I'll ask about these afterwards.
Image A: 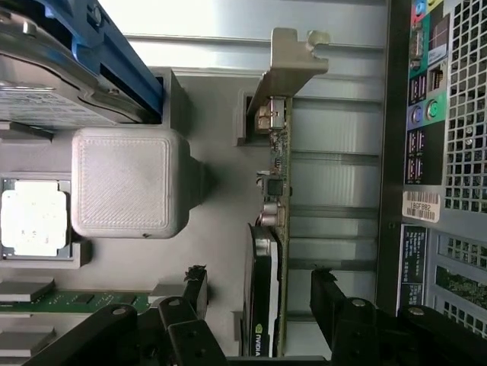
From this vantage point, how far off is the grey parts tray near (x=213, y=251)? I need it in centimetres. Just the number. 21.9
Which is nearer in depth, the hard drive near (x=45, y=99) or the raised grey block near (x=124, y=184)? raised grey block
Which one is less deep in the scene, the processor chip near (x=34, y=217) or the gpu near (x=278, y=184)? gpu
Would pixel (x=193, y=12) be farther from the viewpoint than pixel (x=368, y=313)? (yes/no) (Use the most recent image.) yes
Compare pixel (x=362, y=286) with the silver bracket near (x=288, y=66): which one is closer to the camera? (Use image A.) silver bracket near (x=288, y=66)
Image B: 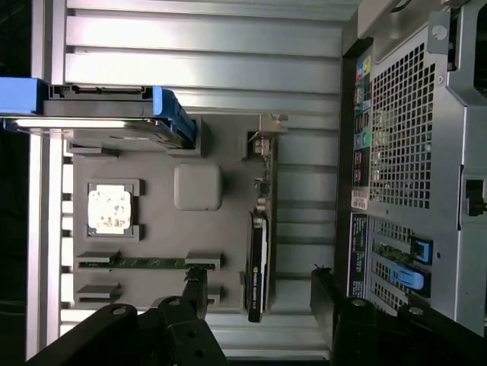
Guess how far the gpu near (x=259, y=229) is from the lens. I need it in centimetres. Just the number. 25.0
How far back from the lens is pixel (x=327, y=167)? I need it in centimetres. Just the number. 33.0
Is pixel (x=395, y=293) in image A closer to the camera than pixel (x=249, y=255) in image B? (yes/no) yes
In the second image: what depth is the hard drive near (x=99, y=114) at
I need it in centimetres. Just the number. 17.2
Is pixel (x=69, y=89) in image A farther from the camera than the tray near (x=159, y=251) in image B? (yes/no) no
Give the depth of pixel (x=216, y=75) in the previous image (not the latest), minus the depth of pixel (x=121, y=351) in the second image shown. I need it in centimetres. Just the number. 13.2
